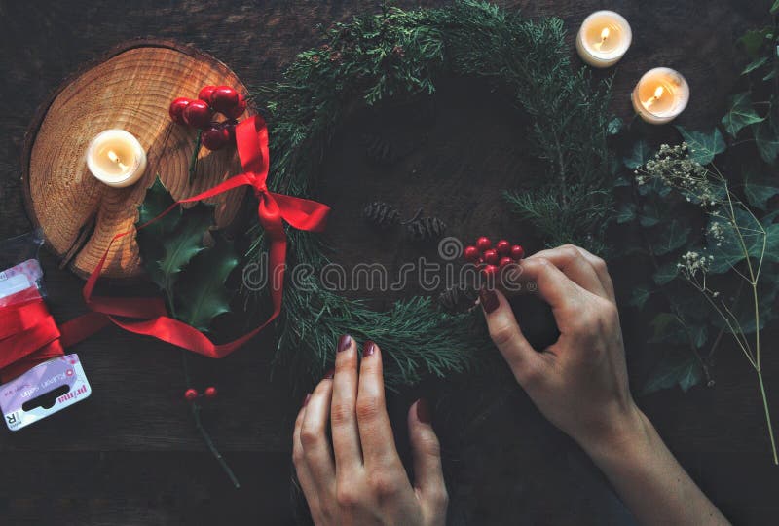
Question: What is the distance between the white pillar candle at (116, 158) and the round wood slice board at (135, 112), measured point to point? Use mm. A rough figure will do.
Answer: 40

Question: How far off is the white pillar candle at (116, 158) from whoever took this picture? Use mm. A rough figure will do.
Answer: 423

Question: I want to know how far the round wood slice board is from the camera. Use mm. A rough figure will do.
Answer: 441

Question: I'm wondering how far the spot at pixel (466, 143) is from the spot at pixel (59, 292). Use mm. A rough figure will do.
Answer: 324

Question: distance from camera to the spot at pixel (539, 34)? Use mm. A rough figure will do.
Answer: 425

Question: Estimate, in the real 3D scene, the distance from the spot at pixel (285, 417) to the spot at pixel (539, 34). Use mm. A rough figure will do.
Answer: 325

